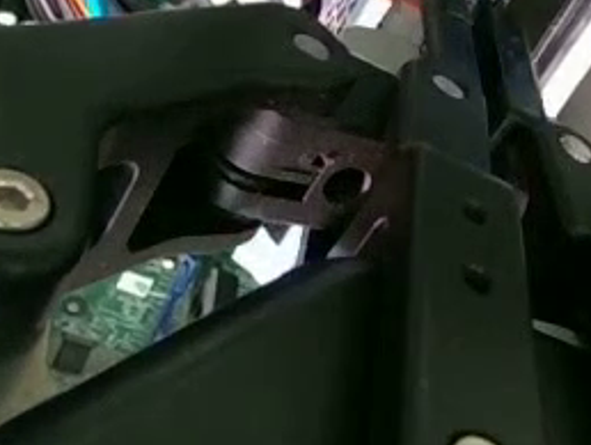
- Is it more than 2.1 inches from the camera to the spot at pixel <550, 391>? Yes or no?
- yes
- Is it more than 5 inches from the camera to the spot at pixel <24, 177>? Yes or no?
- no
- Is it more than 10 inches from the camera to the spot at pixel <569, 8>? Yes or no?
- no
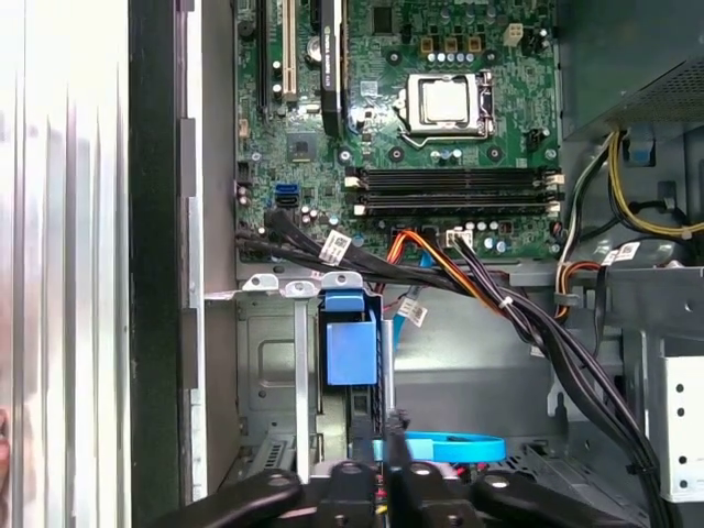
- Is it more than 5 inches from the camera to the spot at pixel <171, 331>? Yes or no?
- yes
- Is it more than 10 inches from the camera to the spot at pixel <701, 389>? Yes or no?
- no
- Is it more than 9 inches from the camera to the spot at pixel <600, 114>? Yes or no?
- yes
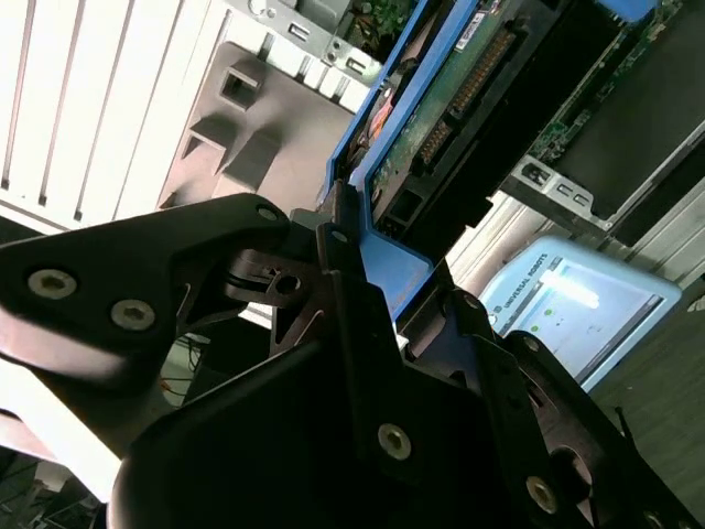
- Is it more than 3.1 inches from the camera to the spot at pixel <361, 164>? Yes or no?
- yes
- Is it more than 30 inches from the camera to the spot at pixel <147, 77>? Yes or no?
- no
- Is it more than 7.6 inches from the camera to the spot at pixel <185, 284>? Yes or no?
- no
